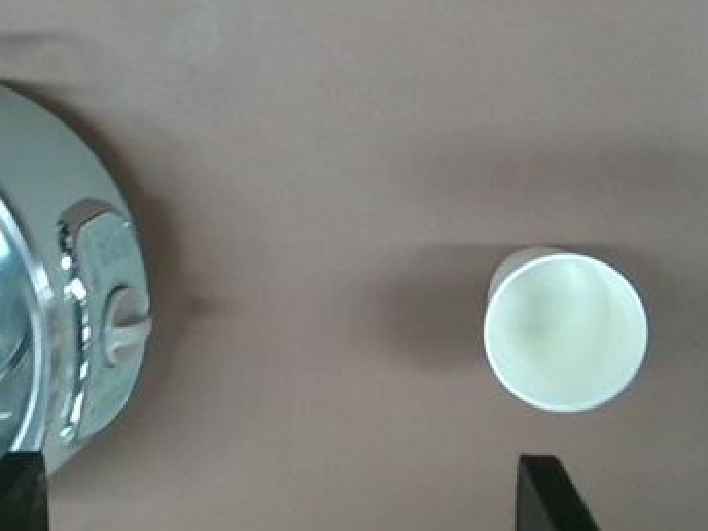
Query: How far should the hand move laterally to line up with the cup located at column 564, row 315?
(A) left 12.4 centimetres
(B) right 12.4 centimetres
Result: (B)
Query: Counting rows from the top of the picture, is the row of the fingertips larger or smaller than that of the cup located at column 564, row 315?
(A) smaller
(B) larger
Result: (B)
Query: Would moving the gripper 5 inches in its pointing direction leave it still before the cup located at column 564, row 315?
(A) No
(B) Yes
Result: (B)
